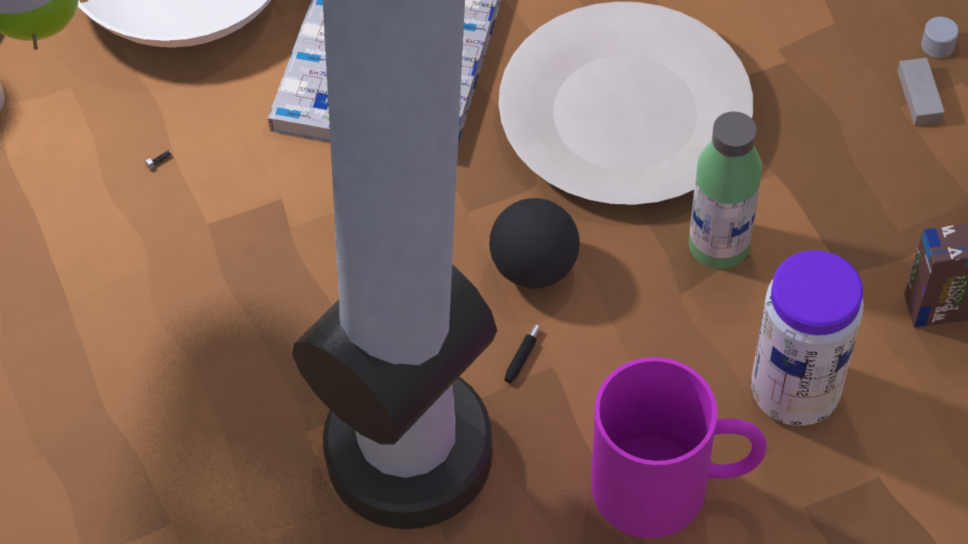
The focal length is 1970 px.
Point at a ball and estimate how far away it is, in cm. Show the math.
Pixel: (534, 242)
Edges: (534, 198), (534, 288)
Size in the image = 288 − 198 = 90 px
Physical size ≈ 6.6 cm
Depth = focal length × physical size / size in the image = 1970 × 6.6 / 90 = 144.5 cm
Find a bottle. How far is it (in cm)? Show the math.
Pixel: (726, 193)
Edges: (695, 185), (757, 194)
Size in the image = √((757 − 695)² + (194 − 185)²) = 63 px
Physical size ≈ 4.5 cm
Depth = focal length × physical size / size in the image = 1970 × 4.5 / 63 = 140.7 cm
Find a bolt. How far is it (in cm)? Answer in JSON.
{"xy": [157, 159], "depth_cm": 153.5}
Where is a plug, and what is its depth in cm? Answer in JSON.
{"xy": [522, 354], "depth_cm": 142.9}
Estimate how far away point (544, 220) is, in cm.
142.3
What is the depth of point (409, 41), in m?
0.92
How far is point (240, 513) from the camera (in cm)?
137.7
